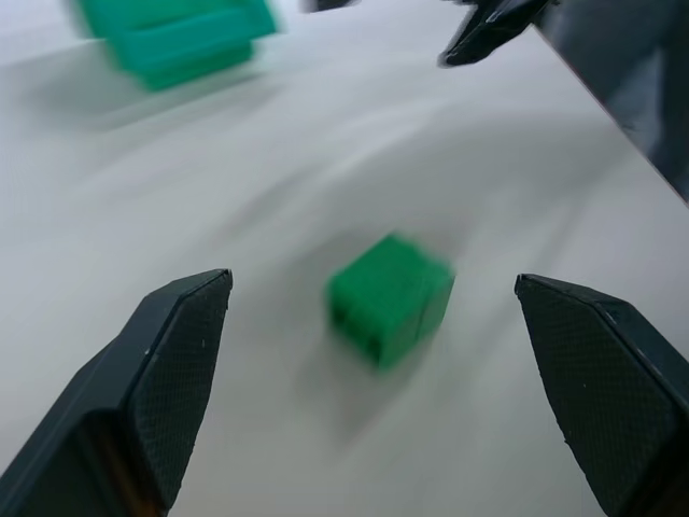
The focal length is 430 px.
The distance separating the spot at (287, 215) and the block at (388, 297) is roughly 9.6 cm.
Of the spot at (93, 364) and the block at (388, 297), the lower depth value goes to the spot at (93, 364).
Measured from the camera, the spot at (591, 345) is 7.4 cm away.
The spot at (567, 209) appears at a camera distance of 23.2 cm.
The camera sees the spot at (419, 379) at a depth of 15.7 cm.
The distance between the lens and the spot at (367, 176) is 25.4 cm.
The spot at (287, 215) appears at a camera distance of 23.0 cm.
